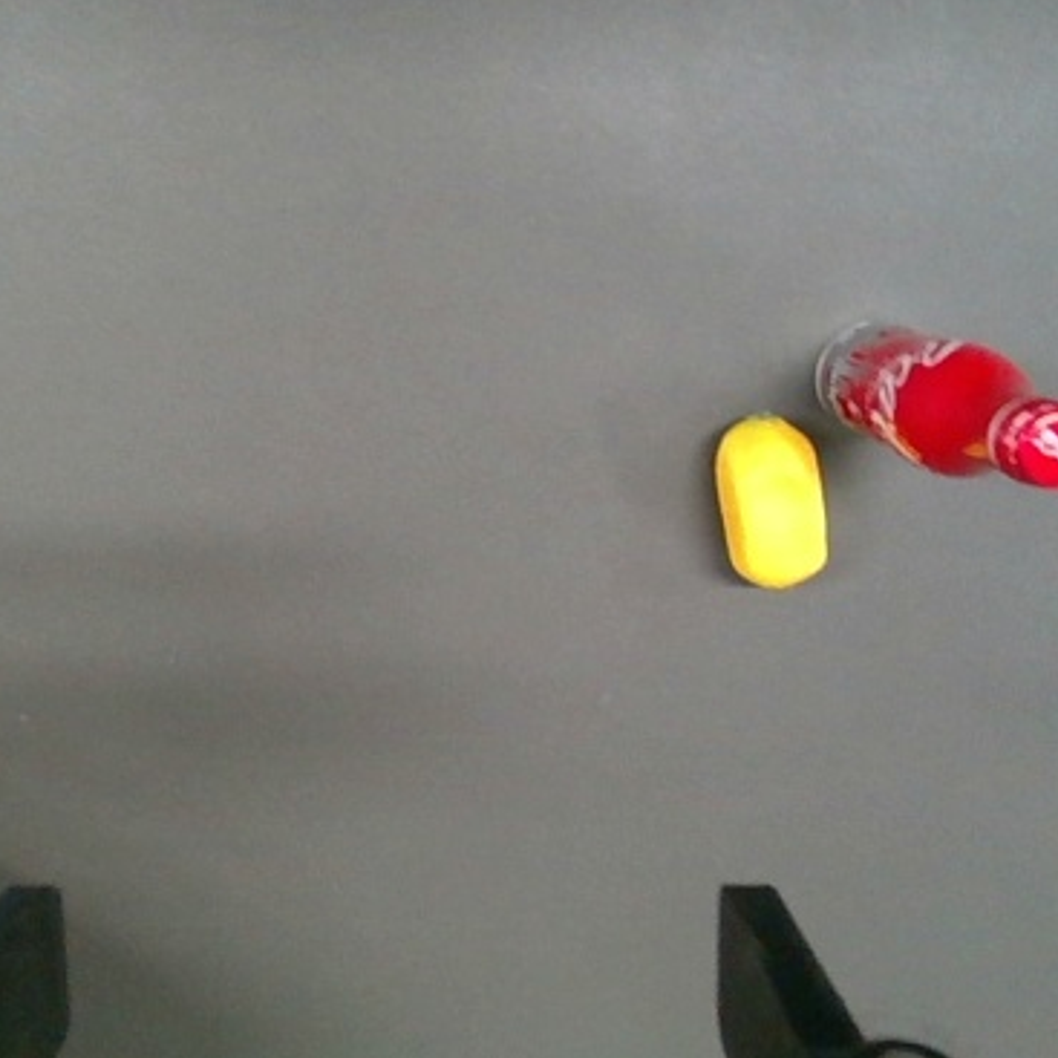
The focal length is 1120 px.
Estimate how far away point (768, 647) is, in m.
0.563
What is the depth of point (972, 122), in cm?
49.9
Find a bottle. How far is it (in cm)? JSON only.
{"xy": [944, 402], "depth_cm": 40.4}
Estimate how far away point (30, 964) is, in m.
0.133
